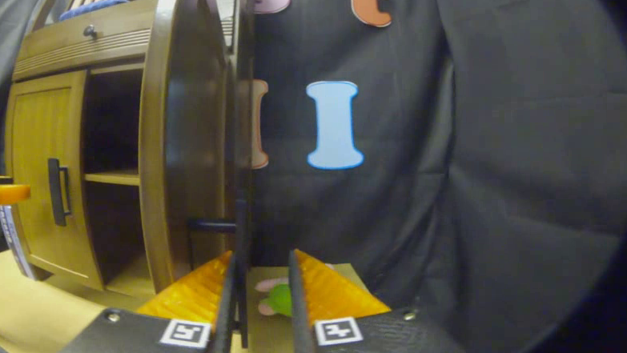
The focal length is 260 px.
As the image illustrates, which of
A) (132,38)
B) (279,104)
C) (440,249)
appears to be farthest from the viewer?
(440,249)

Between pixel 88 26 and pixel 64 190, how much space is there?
1.187 ft

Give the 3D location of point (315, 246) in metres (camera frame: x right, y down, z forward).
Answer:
(0.015, 0.268, 0.836)

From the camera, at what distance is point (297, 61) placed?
2.410 feet

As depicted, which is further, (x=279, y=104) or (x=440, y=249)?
(x=440, y=249)

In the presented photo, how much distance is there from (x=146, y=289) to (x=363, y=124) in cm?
79.0

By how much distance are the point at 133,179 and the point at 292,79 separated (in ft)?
1.883

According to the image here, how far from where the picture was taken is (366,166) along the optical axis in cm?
81.9

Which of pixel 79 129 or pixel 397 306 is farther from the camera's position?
pixel 397 306

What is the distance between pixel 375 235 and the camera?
88.0 cm

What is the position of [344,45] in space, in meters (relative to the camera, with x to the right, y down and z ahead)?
(0.126, -0.492, 0.760)

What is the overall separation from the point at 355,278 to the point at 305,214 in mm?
283

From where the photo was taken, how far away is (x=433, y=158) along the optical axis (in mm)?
864

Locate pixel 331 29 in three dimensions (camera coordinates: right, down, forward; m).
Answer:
(0.088, -0.560, 0.743)

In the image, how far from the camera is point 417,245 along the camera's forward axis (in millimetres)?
943

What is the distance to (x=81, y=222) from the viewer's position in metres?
0.325

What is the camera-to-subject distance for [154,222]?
9.4 cm

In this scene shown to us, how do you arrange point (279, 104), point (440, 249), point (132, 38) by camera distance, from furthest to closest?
point (440, 249) → point (279, 104) → point (132, 38)

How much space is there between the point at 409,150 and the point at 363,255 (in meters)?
0.448

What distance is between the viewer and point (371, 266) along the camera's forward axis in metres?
0.908

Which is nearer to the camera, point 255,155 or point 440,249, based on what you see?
point 255,155

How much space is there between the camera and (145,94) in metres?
0.086

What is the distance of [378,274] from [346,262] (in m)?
0.173
